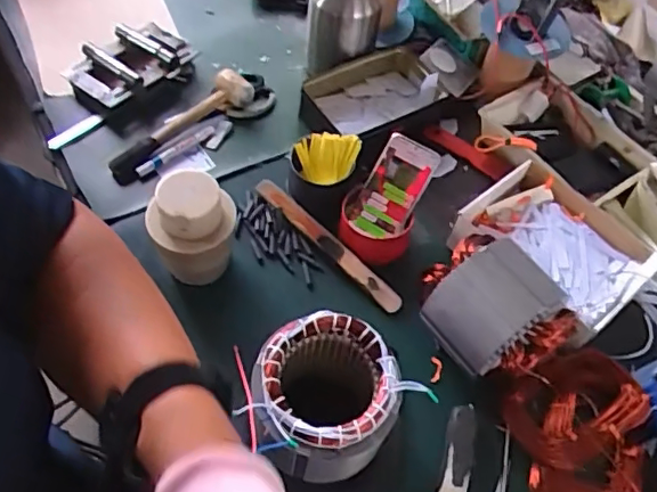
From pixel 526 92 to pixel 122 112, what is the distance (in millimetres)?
695

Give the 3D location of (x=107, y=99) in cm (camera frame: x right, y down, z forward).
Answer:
(-36.6, -24.3, 105.0)

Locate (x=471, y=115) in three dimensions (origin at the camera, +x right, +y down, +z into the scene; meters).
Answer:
(0.246, -0.225, 1.090)

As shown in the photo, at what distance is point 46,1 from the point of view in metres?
1.34

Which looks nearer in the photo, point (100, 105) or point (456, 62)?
point (100, 105)

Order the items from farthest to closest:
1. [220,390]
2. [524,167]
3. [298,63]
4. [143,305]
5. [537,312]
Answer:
[298,63] → [524,167] → [537,312] → [143,305] → [220,390]

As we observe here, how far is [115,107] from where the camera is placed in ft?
3.44

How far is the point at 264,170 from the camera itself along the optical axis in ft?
3.38

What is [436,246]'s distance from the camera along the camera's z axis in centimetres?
96.9

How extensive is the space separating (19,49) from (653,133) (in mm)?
1120

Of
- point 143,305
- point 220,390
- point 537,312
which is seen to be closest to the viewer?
point 220,390

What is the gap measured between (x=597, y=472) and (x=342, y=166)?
53.0 cm

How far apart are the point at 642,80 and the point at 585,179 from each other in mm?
220

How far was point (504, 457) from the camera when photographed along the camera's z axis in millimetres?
774

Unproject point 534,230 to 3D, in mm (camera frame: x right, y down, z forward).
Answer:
(309, -23, 951)

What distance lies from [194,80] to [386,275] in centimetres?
53.4

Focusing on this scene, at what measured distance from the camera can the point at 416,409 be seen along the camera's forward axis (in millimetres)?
819

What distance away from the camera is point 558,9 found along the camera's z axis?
3.332ft

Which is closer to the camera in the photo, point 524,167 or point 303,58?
point 524,167

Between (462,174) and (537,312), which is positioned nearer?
(537,312)

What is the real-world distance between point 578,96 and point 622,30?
0.29 m

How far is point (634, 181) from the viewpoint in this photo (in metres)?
0.99

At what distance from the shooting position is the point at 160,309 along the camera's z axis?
38.2 centimetres
